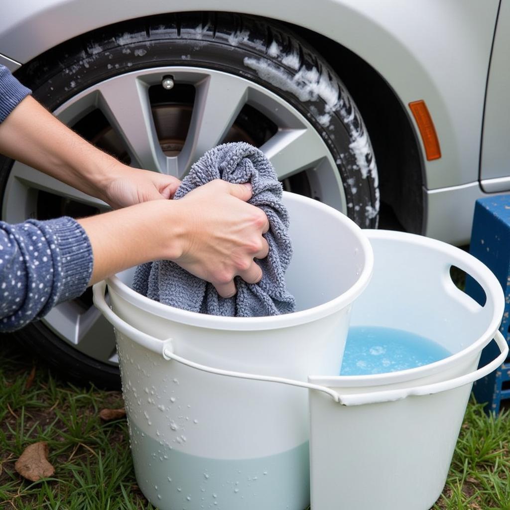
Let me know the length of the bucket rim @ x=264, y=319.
30 cm

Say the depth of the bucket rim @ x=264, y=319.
121 cm

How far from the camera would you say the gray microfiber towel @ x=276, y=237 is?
138 cm

